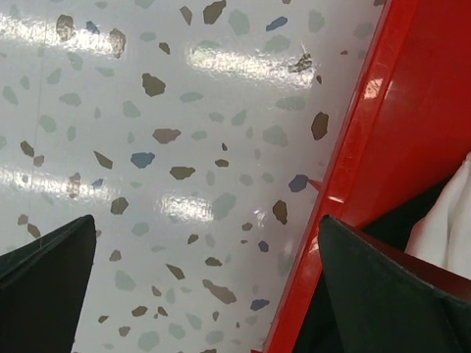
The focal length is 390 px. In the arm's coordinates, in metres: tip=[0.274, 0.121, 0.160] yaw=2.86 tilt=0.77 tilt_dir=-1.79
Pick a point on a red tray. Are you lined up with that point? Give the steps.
Red tray: at (435, 89)
Going straight down, the gripper lands at: (219, 182)
Error right in the image ≈ 0.154 m
Error up in the image ≈ 0.069 m
Image right, in the arm's axes = (cos(yaw), sin(yaw)) = (cos(2.86), sin(2.86)) = (-0.961, 0.278)
Image up, in the arm's axes = (-sin(yaw), cos(yaw)) = (-0.278, -0.961)
Move = error right · image right + error up · image up = 0.154 · (-0.961, 0.278) + 0.069 · (-0.278, -0.961) = (-0.167, -0.023) m
Target = tip + move = (0.274, 0.121) + (-0.167, -0.023) = (0.107, 0.098) m
Length of the move = √((-0.167)² + (-0.023)²) = 0.169 m
Lined up (within 0.02 m)? 0.169 ≥ 0.02, so no
